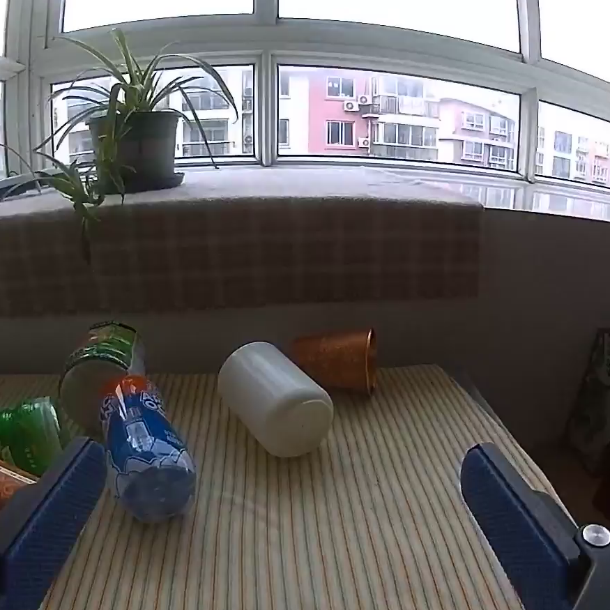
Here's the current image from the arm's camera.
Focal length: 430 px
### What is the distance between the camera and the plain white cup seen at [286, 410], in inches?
Around 13.3 in.

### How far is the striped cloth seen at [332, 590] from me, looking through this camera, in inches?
Around 9.4 in.

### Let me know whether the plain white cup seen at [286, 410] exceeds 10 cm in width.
No.

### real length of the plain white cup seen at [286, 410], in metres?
Around 0.116 m.

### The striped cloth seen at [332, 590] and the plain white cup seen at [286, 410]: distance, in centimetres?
Around 14.7 cm.

